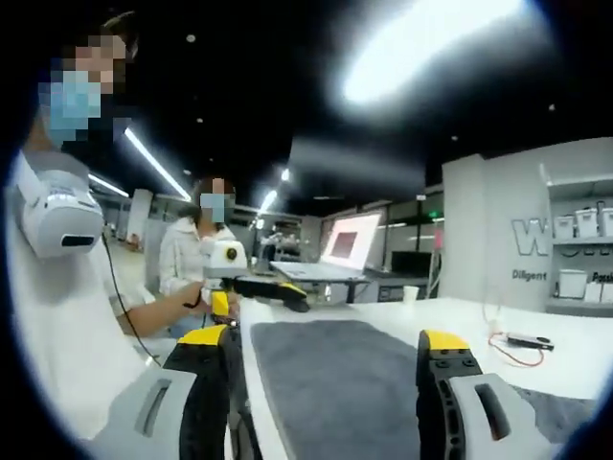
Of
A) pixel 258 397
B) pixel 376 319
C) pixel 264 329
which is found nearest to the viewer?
pixel 258 397

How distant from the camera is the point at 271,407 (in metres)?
0.149

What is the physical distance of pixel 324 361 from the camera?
26.1 cm

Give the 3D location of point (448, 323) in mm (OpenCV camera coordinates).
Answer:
(379, 245, 465)

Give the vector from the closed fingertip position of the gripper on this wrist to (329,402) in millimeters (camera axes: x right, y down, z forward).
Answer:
(1, 126, 43)

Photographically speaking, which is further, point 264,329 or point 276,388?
point 264,329

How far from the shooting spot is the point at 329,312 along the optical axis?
489 millimetres

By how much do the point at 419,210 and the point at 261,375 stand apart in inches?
103.06

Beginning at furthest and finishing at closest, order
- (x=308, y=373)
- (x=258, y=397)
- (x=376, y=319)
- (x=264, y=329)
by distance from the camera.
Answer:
(x=376, y=319) → (x=264, y=329) → (x=308, y=373) → (x=258, y=397)

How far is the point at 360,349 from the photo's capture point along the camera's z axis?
313 mm

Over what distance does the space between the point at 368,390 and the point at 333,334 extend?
165 mm

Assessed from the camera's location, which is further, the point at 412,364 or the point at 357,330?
the point at 357,330

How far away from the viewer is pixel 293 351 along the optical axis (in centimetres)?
27.6

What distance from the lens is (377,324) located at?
0.449m

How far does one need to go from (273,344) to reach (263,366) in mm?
63

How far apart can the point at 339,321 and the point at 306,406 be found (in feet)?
0.930

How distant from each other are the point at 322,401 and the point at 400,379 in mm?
124

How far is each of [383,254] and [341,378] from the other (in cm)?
255.8

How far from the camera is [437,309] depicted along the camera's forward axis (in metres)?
0.621

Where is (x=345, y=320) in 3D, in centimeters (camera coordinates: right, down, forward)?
(6.3, 19.2, 44.9)

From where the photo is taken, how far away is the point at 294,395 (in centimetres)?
17.7

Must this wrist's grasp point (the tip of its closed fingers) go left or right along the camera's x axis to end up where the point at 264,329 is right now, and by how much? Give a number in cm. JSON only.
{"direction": "left", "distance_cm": 10.9}

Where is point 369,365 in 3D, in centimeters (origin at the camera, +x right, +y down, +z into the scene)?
(7.7, 19.2, 25.9)

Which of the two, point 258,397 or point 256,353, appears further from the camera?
point 256,353

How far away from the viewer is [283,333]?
32.8 centimetres

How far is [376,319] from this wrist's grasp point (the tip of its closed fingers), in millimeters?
411
